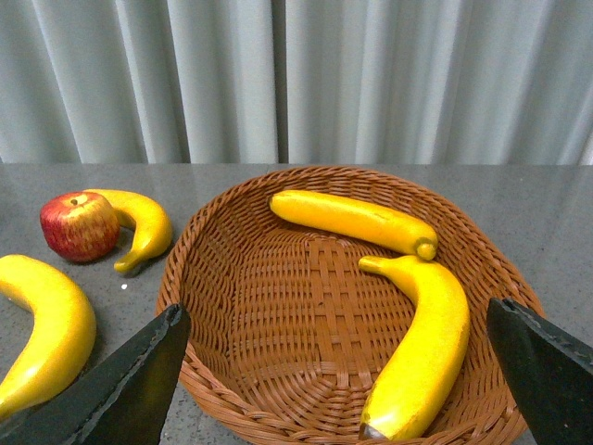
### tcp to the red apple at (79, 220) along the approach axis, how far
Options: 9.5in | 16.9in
9.5in

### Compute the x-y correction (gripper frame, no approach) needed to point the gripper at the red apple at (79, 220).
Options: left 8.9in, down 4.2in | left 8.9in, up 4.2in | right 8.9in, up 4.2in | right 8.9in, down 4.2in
left 8.9in, down 4.2in

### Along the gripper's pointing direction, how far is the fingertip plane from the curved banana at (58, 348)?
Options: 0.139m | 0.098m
0.098m

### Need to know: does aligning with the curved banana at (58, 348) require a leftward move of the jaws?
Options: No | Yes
Yes

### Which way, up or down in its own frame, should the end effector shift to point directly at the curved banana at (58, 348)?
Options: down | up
down

